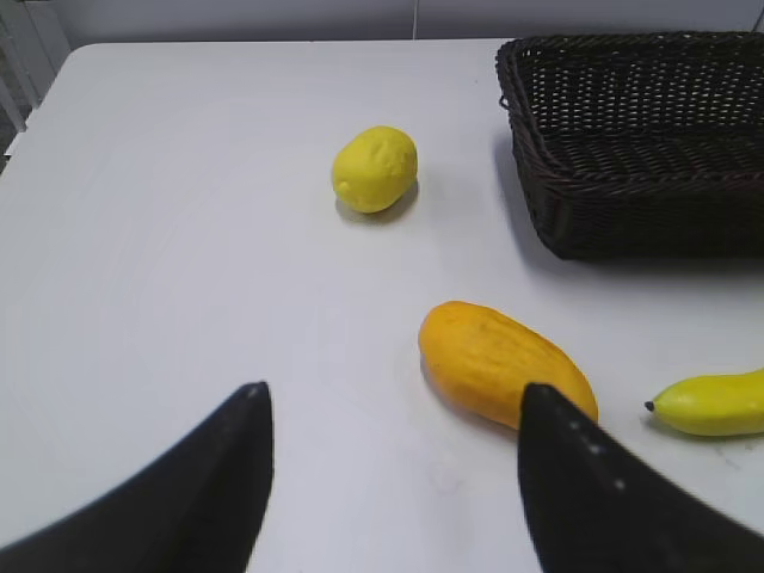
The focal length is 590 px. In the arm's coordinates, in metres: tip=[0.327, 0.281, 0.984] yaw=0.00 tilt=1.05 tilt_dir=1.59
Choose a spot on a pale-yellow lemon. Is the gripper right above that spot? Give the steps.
Pale-yellow lemon: at (374, 167)
Where the gripper would land: below the image
Gap right in the image ≈ -0.016 m
Gap up in the image ≈ 0.286 m
Image right, in the arm's axes = (cos(yaw), sin(yaw)) = (cos(0.00), sin(0.00)) = (1.000, 0.000)
Image up, in the arm's axes = (-sin(yaw), cos(yaw)) = (0.000, 1.000)
Move = gap right · image right + gap up · image up = -0.016 · (1.000, 0.000) + 0.286 · (0.000, 1.000) = (-0.016, 0.286) m
New position = tip + move = (0.327, 0.281) + (-0.016, 0.286) = (0.311, 0.567) m
Distance to move = √((-0.016)² + 0.286²) = 0.286 m
Lined up (within 0.02 m)? 0.286 ≥ 0.02, so no
